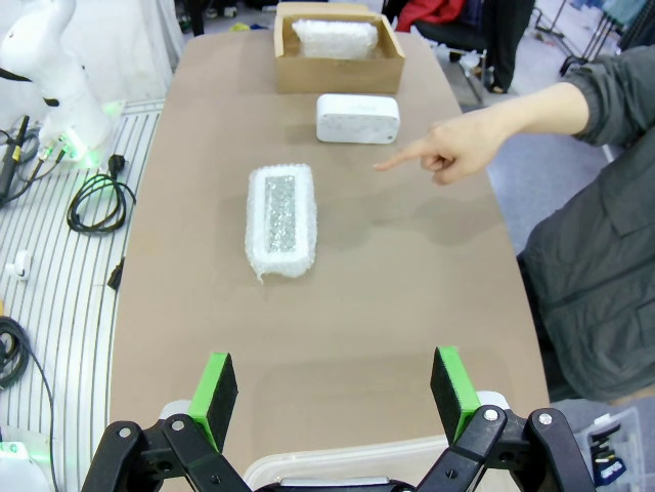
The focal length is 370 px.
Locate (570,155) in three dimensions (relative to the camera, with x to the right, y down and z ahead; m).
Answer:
(1.588, -0.644, 2.032)

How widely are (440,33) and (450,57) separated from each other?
61.8cm

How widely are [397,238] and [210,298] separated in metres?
0.279

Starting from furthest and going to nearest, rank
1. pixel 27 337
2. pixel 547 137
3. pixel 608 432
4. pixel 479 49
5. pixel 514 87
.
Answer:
pixel 514 87, pixel 547 137, pixel 479 49, pixel 608 432, pixel 27 337

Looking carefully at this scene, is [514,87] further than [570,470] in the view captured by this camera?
Yes

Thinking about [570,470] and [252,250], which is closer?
[570,470]

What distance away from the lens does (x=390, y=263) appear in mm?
522

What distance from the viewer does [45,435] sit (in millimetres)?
463

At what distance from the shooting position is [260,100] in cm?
66.7

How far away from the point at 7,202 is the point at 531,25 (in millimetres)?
4370

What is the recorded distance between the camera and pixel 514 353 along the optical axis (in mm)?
468

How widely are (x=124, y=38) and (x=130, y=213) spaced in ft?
4.264

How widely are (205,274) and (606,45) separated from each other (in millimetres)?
4607

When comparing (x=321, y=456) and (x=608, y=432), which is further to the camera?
(x=608, y=432)

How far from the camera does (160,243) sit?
1.686ft

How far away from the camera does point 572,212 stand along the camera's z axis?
1.789ft

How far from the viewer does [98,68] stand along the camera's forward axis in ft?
4.636

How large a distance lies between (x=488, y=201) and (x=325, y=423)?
1.434 feet

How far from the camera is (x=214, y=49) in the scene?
75.3 cm

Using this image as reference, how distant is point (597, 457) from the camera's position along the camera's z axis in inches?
43.80

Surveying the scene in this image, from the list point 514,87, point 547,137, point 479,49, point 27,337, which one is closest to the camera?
point 27,337

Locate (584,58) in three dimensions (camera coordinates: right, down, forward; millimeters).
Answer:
(2400, -1818, 2553)

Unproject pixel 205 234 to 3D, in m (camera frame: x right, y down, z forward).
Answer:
(-0.180, -0.028, 0.526)
